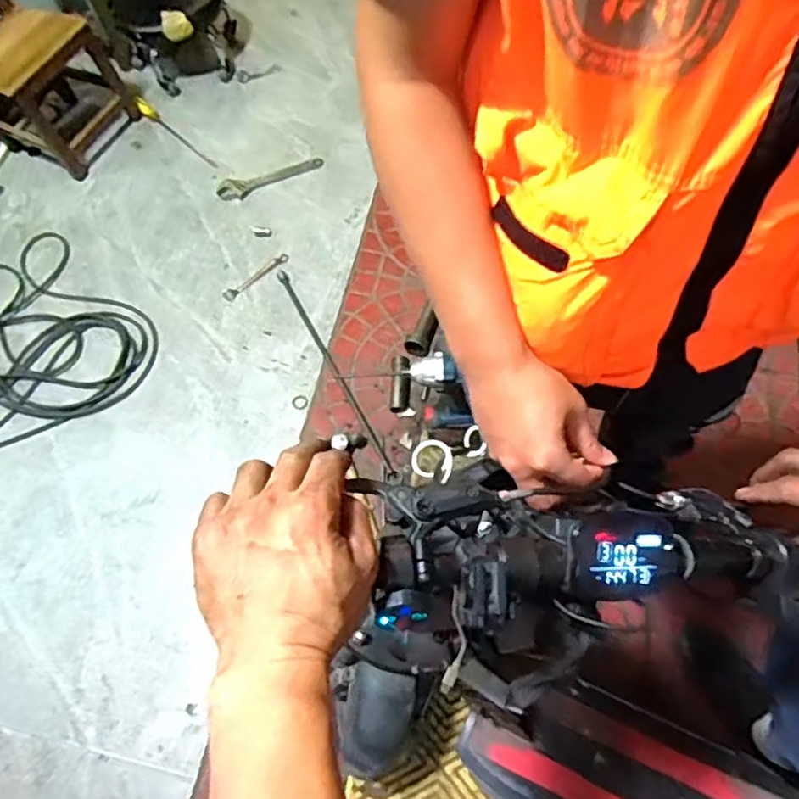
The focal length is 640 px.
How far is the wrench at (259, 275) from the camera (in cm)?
154.4
